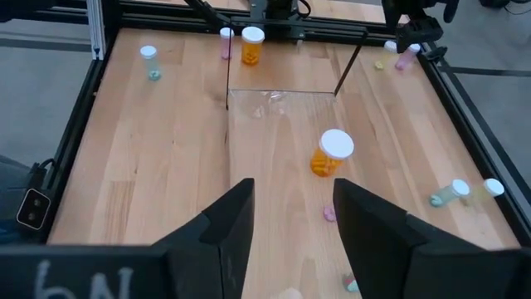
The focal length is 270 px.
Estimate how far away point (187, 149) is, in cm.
45.1
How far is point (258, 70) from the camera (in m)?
0.579
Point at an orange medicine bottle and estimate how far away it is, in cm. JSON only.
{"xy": [334, 149], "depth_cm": 35.6}
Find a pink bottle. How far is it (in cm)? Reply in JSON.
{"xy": [226, 32], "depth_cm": 53.7}
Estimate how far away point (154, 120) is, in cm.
47.2
